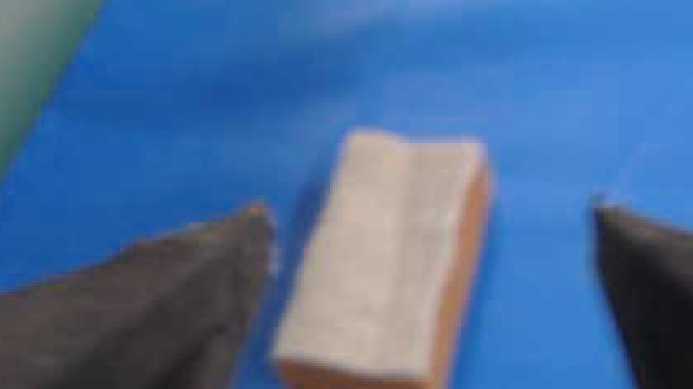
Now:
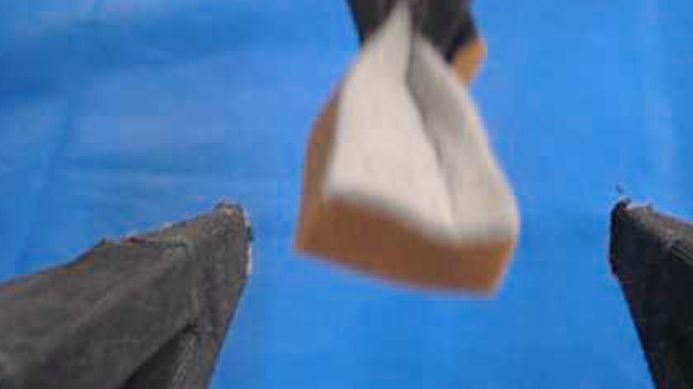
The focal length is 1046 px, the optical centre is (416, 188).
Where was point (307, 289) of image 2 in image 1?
hidden
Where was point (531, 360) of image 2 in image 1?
out of view
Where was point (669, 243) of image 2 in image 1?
on the gripper
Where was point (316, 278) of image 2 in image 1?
hidden
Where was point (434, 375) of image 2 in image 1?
out of view
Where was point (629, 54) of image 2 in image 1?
out of view
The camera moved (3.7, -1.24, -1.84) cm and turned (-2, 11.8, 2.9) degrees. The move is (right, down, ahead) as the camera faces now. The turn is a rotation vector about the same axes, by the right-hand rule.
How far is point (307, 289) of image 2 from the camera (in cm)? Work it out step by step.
In image 1: hidden, so can't triangulate
Depth ≈ 40.0 cm
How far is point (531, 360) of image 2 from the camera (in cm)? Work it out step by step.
In image 1: out of view, so can't triangulate
Depth ≈ 38.1 cm
